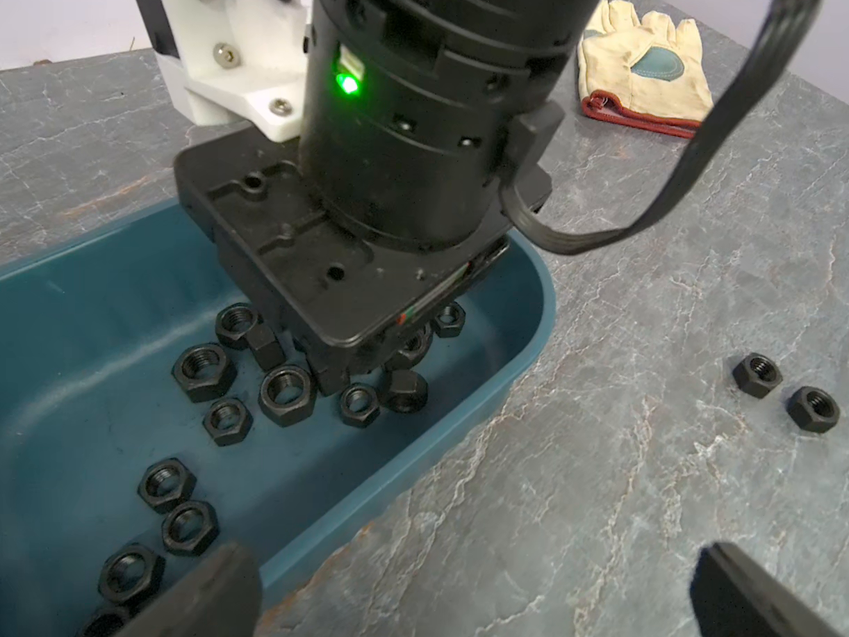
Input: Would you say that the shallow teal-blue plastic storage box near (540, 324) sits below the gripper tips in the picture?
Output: No.
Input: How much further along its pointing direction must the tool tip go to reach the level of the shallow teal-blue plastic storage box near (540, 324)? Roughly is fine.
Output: 11 cm.
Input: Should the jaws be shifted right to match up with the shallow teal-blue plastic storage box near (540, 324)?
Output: Yes.
